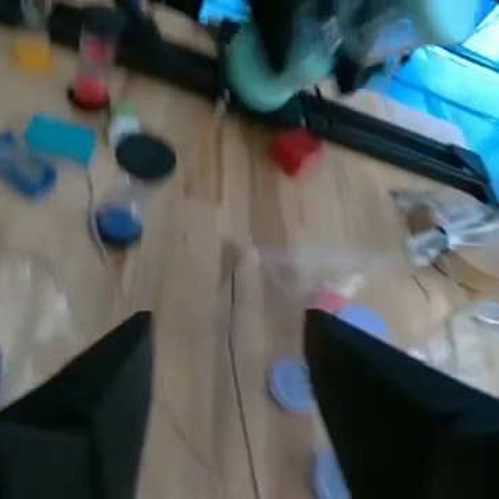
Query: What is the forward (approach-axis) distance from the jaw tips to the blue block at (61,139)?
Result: 34.1 cm.
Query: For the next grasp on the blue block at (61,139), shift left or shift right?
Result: Left, that's it.
